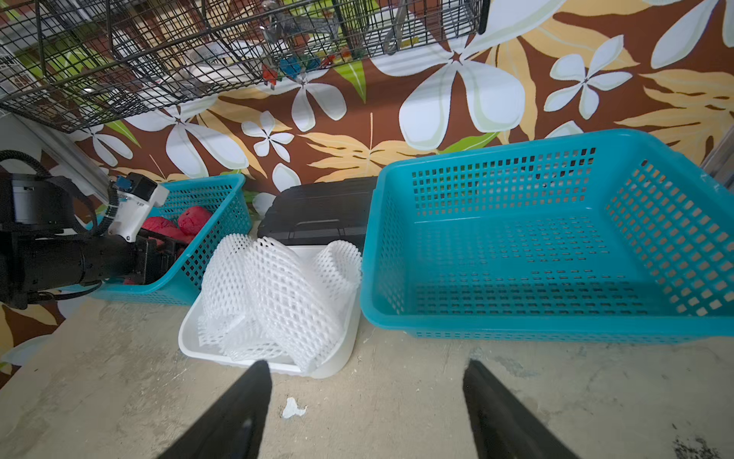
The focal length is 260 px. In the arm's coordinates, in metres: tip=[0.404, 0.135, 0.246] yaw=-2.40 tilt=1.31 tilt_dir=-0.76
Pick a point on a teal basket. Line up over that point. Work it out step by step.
Teal basket: at (564, 238)
Where the gripper would land: below the picture
Error right in the picture ≈ 0.238 m
Error up in the picture ≈ 0.232 m
Picture right, in the arm's axes = (cos(yaw), sin(yaw)) = (cos(-2.40), sin(-2.40)) = (-0.737, -0.675)
Picture up, in the arm's axes = (-sin(yaw), cos(yaw)) = (0.675, -0.737)
Move = error right · picture right + error up · picture up = 0.238 · (-0.737, -0.675) + 0.232 · (0.675, -0.737) = (-0.019, -0.332) m
Goal = tip + move = (0.404, 0.135) + (-0.019, -0.332) = (0.385, -0.197) m
Distance to move = √((-0.019)² + (-0.332)²) = 0.333 m
Already lined up (within 0.02 m)? 0.333 ≥ 0.02, so no
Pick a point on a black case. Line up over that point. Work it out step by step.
Black case: at (317, 214)
Where the gripper would land: below the picture
Error right in the picture ≈ -0.124 m
Error up in the picture ≈ 0.304 m
Picture right, in the arm's axes = (cos(yaw), sin(yaw)) = (cos(-2.40), sin(-2.40)) = (-0.737, -0.675)
Picture up, in the arm's axes = (-sin(yaw), cos(yaw)) = (0.675, -0.737)
Move = error right · picture right + error up · picture up = -0.124 · (-0.737, -0.675) + 0.304 · (0.675, -0.737) = (0.297, -0.140) m
Goal = tip + move = (0.404, 0.135) + (0.297, -0.140) = (0.701, -0.005) m
Distance to move = √(0.297² + (-0.140)²) = 0.328 m
Already lined up (within 0.02 m)? 0.328 ≥ 0.02, so no
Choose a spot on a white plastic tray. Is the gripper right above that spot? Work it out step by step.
White plastic tray: at (281, 364)
Where the gripper would land: below the picture
Error right in the picture ≈ -0.137 m
Error up in the picture ≈ 0.079 m
Picture right, in the arm's axes = (cos(yaw), sin(yaw)) = (cos(-2.40), sin(-2.40)) = (-0.737, -0.675)
Picture up, in the arm's axes = (-sin(yaw), cos(yaw)) = (0.675, -0.737)
Move = error right · picture right + error up · picture up = -0.137 · (-0.737, -0.675) + 0.079 · (0.675, -0.737) = (0.154, 0.034) m
Goal = tip + move = (0.404, 0.135) + (0.154, 0.034) = (0.558, 0.169) m
Distance to move = √(0.154² + 0.034²) = 0.158 m
Lined up (within 0.02 m)? 0.158 ≥ 0.02, so no
